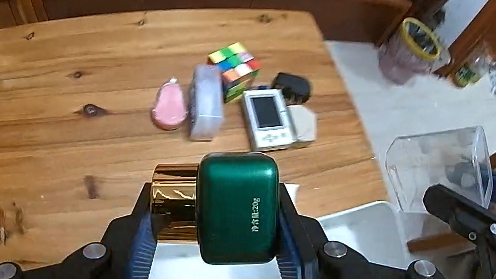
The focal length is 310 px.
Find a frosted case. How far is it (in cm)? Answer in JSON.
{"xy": [207, 105], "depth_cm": 36.5}
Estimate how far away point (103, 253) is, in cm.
7.3
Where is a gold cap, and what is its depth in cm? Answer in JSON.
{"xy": [173, 201], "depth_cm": 9.9}
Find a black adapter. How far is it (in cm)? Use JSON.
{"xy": [291, 84], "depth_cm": 44.8}
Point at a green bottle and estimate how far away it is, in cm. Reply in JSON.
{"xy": [237, 215], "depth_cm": 8.7}
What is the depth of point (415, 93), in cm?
142.4
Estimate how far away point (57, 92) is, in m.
0.405
